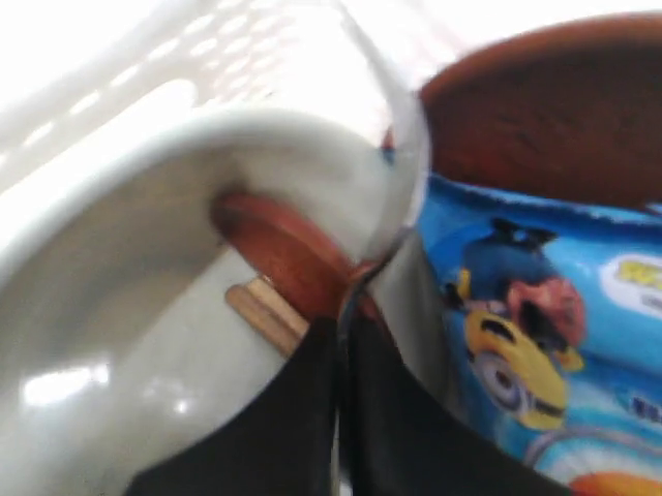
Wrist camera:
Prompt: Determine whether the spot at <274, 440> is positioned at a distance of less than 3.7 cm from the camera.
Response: No

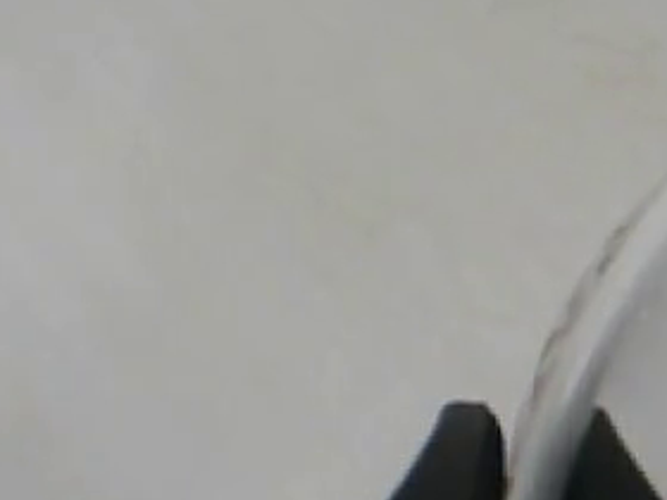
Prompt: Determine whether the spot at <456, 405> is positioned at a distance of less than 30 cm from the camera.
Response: Yes

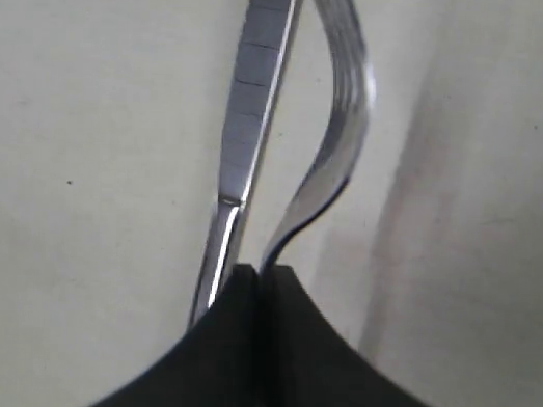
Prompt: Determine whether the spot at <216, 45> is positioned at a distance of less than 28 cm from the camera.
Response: Yes

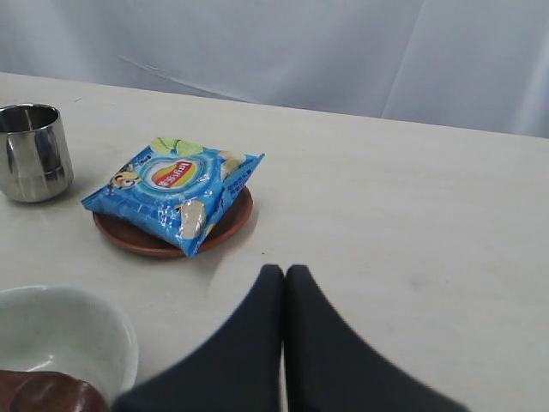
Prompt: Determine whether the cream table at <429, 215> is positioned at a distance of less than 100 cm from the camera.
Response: Yes

